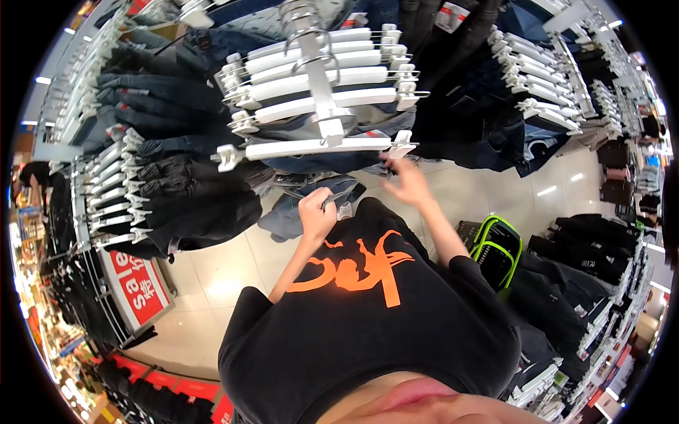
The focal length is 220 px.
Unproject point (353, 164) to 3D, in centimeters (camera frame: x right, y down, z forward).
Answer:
(2.0, -13.5, 57.5)

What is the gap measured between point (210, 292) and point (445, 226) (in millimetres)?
2101

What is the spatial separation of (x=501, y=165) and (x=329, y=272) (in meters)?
0.69

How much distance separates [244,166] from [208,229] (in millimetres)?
363

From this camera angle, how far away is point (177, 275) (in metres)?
1.58

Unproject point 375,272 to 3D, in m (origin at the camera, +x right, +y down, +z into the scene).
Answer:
(0.042, 0.081, 0.301)

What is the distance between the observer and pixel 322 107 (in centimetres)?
17.5

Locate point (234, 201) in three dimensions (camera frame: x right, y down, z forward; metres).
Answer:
(-0.359, -0.045, 0.642)

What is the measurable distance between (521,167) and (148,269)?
240.0cm

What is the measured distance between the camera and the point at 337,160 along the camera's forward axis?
0.55m

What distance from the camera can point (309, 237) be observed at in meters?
0.39

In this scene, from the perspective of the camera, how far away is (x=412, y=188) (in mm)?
414

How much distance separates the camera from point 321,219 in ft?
1.23

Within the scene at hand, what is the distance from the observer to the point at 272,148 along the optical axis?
26.9cm

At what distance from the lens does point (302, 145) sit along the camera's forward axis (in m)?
0.28

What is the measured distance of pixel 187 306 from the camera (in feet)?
5.78
